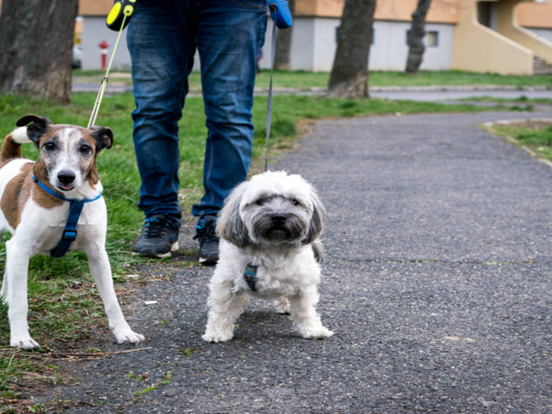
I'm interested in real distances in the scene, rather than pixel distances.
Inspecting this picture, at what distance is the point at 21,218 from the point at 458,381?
1921mm

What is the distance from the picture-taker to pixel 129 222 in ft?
18.1

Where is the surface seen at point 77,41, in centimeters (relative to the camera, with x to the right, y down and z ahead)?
(-1243, -1037, 4857)

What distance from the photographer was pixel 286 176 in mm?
3607

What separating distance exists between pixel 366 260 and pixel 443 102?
50.5 feet

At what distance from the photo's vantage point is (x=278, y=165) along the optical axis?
27.2ft

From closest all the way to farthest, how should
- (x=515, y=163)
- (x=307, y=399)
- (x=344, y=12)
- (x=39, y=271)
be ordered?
1. (x=307, y=399)
2. (x=39, y=271)
3. (x=515, y=163)
4. (x=344, y=12)

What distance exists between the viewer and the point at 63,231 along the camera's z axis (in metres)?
3.29

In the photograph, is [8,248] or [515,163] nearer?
[8,248]

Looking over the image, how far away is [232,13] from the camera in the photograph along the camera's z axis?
4453mm

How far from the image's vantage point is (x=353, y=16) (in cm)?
1695

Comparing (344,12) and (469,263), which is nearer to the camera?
(469,263)

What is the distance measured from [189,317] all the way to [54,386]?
1008 mm

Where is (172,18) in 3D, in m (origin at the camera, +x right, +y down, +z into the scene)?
(-0.60, -1.09, 4.48)

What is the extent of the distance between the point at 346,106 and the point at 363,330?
12210mm

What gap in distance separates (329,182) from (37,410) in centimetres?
531

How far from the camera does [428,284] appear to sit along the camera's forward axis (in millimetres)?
4473

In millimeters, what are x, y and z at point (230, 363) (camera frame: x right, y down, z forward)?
(-189, 651, 3218)

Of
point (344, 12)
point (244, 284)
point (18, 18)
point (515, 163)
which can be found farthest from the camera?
point (344, 12)

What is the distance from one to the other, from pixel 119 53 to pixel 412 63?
45.2ft

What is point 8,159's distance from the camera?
12.7ft

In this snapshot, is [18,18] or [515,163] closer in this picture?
[515,163]

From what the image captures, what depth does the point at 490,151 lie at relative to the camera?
10339 mm
